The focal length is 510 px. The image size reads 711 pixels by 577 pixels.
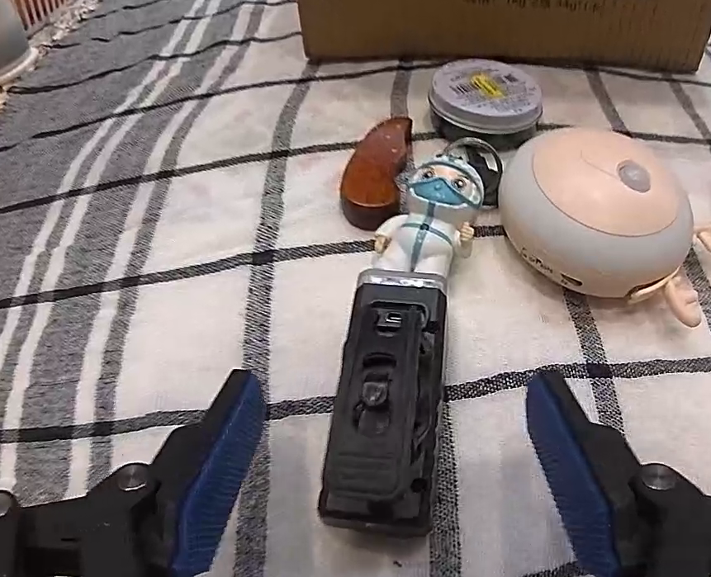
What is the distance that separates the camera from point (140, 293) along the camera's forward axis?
0.565ft

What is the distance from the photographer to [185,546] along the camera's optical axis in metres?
0.070

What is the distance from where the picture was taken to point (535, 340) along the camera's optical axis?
0.149m

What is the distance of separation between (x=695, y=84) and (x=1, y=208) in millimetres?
386

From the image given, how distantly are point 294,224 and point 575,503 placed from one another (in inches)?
5.39

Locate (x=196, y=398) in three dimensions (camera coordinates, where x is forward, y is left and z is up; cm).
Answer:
(14.8, 4.8, -3.4)

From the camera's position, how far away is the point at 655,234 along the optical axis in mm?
135

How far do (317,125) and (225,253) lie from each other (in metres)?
0.080

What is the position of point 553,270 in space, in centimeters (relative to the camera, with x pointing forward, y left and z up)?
(14.9, -6.1, 0.5)

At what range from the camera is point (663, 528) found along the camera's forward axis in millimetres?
61

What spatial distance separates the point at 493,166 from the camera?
0.190 meters

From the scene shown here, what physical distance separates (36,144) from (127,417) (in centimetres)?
18.7

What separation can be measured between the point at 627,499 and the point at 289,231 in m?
0.144

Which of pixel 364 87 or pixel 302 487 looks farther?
pixel 364 87

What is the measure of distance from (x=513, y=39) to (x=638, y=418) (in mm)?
194

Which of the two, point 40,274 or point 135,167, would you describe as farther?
point 135,167

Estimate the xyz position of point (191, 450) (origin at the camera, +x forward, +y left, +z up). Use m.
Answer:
(0.089, 0.031, -0.030)

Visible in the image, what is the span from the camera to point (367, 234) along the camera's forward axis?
0.180 metres

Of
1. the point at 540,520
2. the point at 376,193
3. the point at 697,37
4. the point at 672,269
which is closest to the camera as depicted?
the point at 540,520

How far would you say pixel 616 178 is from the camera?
14.2 cm

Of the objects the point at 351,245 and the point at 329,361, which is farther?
the point at 351,245

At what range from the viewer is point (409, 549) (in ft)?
0.385

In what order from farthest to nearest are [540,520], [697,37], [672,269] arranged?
[697,37] → [672,269] → [540,520]
